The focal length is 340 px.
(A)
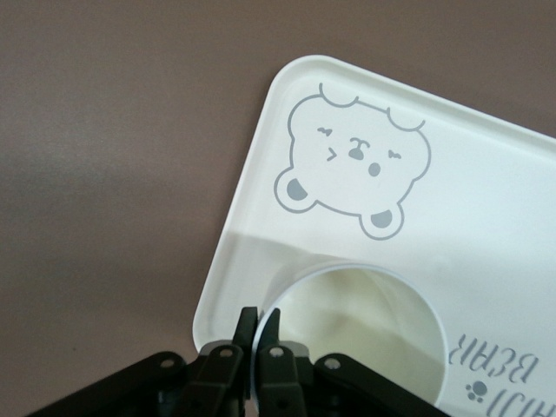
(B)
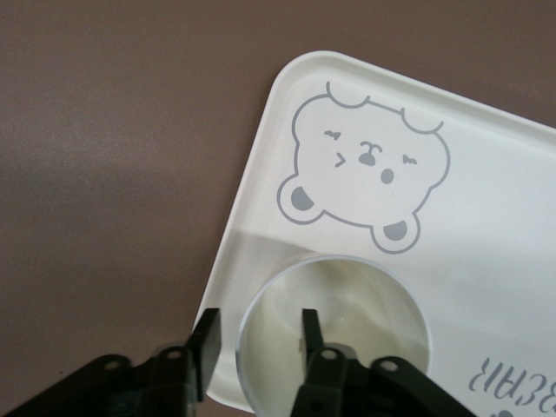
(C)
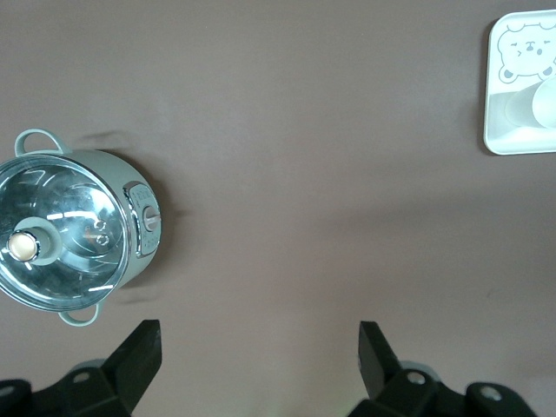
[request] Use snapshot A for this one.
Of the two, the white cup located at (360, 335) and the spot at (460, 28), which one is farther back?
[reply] spot at (460, 28)
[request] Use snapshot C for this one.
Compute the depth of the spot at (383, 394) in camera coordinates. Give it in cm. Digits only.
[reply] 10.4
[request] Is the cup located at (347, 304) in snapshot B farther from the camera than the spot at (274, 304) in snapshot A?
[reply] yes
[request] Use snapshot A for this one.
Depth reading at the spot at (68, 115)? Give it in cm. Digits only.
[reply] 22.6
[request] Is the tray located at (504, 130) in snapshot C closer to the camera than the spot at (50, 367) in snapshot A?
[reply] no
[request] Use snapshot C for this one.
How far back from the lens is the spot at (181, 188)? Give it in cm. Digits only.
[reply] 61.2
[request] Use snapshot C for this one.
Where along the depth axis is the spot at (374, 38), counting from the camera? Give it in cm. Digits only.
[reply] 55.2
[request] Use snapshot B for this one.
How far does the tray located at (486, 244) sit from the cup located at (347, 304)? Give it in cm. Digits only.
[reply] 10.0
